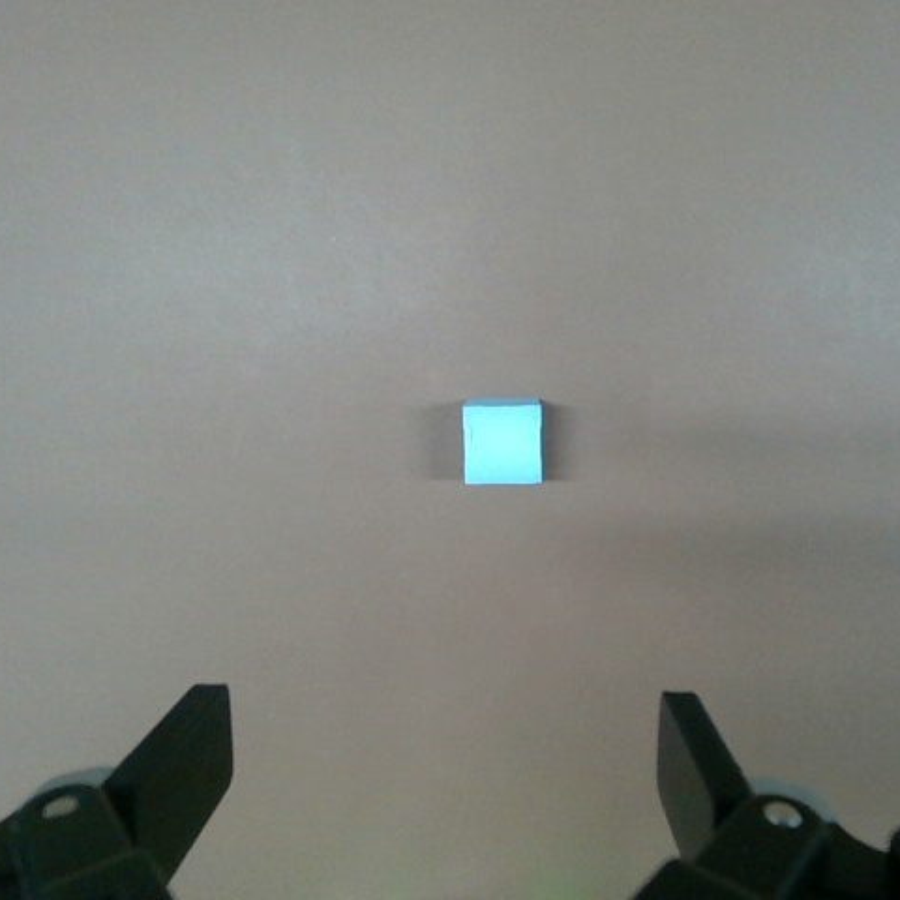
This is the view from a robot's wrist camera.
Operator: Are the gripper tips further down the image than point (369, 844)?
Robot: no
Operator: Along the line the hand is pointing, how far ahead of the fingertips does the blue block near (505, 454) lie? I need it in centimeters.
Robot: 40.0 cm
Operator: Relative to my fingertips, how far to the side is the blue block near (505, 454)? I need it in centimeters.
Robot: right: 2.0 cm
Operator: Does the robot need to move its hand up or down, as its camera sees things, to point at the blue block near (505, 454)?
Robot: up
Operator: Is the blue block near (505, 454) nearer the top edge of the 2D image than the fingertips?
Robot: yes
